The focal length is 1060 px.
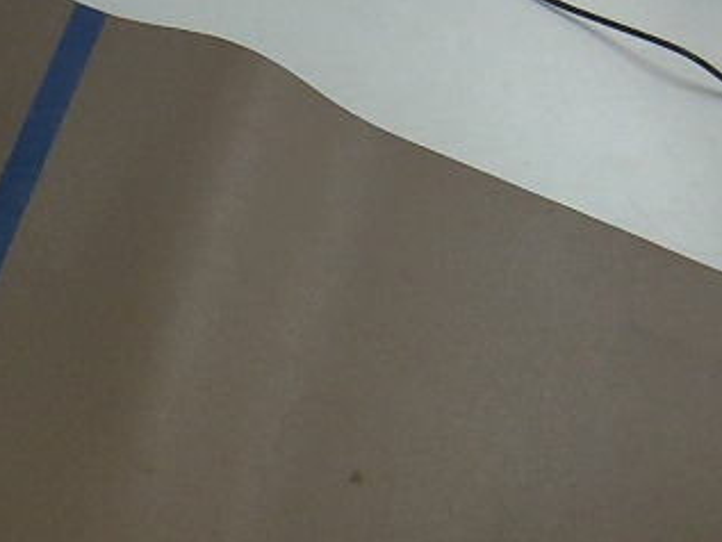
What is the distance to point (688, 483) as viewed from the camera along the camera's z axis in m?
0.347

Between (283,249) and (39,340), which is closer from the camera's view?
(39,340)

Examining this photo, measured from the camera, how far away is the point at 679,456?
35.0cm

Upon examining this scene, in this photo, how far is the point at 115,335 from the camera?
0.966 feet

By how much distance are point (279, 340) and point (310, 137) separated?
0.232ft

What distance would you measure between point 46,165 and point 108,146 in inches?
0.77

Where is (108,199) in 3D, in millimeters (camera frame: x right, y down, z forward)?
(-75, -21, 310)

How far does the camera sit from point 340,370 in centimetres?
31.7

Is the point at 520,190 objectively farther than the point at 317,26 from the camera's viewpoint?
No

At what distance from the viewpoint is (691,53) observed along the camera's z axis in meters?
0.573

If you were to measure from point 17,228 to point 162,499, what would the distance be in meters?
0.087

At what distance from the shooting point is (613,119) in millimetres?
540

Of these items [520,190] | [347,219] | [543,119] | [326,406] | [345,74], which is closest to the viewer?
[326,406]

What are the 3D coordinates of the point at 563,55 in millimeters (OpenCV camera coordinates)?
(100, -107, 544)

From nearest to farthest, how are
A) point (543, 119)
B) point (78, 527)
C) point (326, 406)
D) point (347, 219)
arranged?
point (78, 527) < point (326, 406) < point (347, 219) < point (543, 119)

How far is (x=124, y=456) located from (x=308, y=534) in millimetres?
56

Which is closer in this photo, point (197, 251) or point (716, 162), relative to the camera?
point (197, 251)

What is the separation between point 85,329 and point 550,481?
5.85 inches

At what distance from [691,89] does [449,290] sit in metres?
0.284

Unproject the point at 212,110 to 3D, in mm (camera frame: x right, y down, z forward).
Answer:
(-47, -50, 333)

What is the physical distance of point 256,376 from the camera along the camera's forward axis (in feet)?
1.003

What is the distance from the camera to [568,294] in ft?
1.176

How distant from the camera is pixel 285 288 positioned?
0.321 meters
